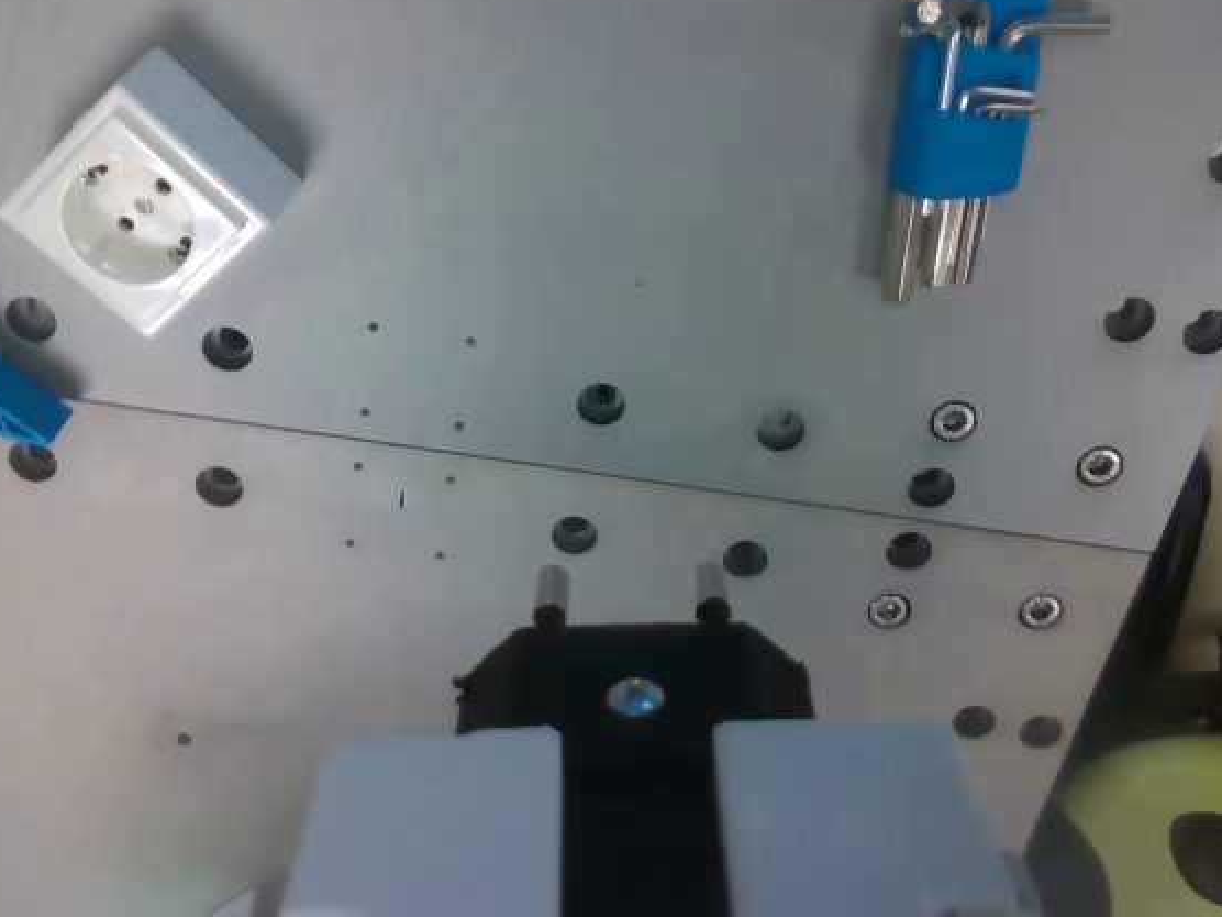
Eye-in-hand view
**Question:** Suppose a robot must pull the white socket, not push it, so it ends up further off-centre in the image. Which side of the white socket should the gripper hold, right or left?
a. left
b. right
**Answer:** a.

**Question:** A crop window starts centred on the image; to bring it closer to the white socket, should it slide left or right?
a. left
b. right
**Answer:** a.

